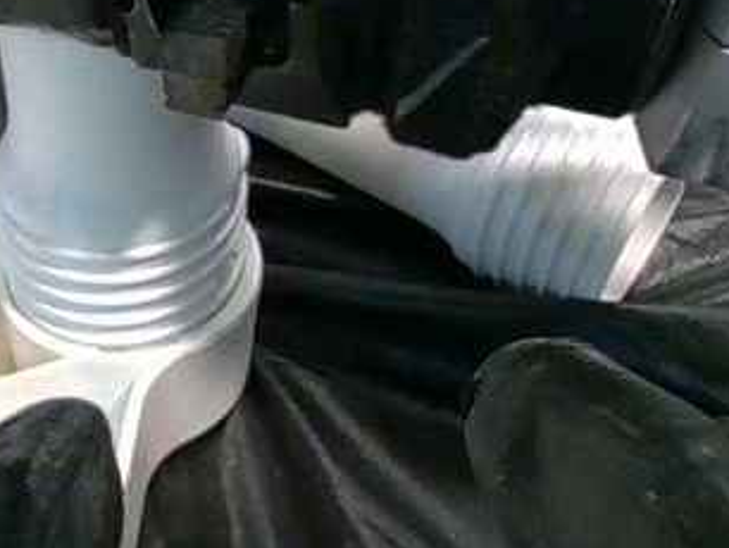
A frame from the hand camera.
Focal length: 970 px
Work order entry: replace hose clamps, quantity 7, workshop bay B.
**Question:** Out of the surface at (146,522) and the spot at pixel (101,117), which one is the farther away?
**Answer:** My answer is the surface at (146,522).

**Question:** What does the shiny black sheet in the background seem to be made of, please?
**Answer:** Thin plastic, perhaps like a bin bag

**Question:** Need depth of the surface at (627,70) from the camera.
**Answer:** Roughly 10.5 cm from the viewpoint.

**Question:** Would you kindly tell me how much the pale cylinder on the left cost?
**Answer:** Sorry, the photo can't show its price.

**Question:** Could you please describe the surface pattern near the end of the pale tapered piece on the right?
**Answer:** It has a series of parallel raised ridges running around it.

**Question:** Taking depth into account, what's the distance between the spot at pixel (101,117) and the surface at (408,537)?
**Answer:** Roughly 10.6 cm in a straight line.

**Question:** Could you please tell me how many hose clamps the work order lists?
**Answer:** 7 hose clamps

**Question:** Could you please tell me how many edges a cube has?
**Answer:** Twelve edges

